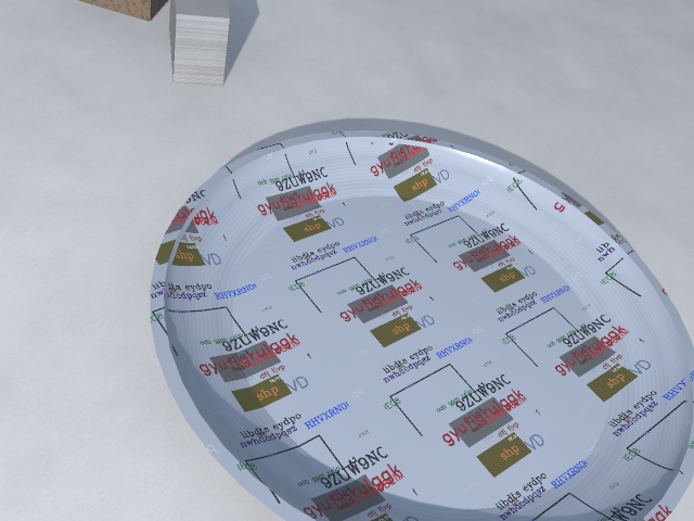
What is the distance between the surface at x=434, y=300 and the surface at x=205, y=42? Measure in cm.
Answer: 14.9
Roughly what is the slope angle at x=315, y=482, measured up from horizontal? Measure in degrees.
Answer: 24
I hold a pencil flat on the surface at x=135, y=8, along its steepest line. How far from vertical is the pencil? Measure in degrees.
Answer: 0
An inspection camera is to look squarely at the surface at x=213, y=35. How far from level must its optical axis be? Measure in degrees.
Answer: 0
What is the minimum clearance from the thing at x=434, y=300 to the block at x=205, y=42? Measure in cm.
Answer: 6.0
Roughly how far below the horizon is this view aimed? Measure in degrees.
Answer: 45
